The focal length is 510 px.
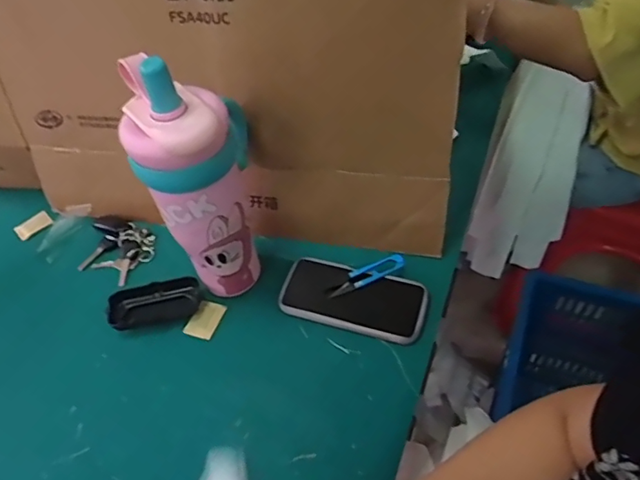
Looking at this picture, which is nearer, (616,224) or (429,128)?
(429,128)

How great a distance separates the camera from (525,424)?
415 millimetres

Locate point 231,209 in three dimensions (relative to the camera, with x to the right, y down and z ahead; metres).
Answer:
(-0.093, -0.032, 0.540)

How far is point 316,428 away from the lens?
0.540 metres

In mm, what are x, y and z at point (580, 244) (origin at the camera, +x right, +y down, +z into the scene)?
(533, 9, 1047)

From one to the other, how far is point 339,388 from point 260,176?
284 millimetres

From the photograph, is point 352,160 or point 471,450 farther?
point 352,160

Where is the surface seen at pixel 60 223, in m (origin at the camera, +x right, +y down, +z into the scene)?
(-0.384, -0.024, 0.758)

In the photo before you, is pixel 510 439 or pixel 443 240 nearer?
pixel 510 439

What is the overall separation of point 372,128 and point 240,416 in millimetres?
366

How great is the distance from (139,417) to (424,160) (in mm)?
447

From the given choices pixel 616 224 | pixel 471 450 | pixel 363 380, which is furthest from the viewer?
pixel 616 224

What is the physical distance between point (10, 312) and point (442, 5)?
25.86 inches

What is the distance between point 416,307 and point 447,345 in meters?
0.803

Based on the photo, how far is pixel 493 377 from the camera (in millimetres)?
1339

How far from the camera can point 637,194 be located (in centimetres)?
95.2

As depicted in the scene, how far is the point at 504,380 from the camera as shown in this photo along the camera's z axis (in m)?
1.101

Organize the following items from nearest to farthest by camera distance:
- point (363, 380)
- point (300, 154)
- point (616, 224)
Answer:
1. point (363, 380)
2. point (300, 154)
3. point (616, 224)

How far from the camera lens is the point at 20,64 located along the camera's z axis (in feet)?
2.152

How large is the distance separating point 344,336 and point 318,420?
0.102 meters

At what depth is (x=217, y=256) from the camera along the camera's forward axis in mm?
583

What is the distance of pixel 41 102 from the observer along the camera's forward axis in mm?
682

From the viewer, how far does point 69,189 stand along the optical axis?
761mm
